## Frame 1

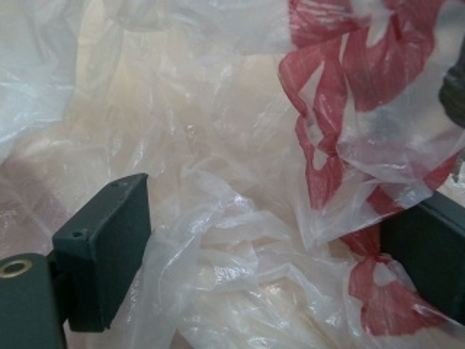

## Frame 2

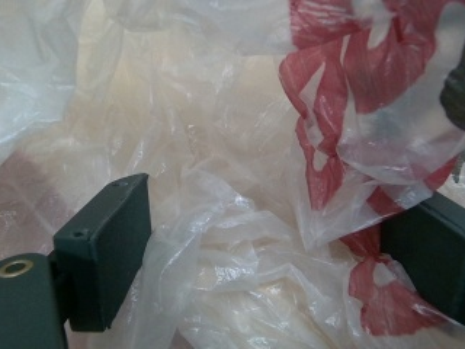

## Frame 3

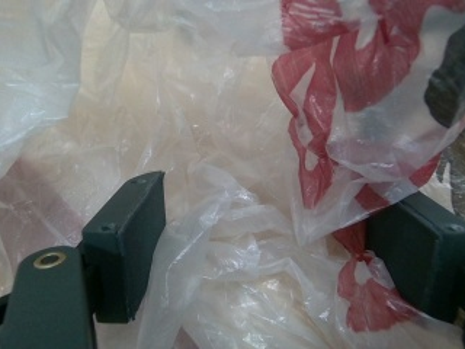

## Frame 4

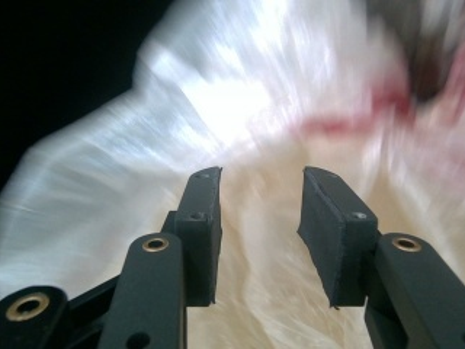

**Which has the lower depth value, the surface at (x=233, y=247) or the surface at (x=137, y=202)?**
surface at (x=233, y=247)

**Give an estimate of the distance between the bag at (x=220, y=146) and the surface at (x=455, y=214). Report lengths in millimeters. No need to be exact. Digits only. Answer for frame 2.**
80

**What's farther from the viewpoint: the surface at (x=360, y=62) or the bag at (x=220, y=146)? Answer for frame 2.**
bag at (x=220, y=146)

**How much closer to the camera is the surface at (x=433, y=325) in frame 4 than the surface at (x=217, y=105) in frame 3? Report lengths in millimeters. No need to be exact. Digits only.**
90

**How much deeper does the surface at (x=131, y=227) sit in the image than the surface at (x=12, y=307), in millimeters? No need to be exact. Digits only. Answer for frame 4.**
204

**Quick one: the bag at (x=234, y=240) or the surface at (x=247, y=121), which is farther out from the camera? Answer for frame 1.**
surface at (x=247, y=121)

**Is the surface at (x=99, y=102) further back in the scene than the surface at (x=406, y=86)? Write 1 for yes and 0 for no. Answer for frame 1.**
1

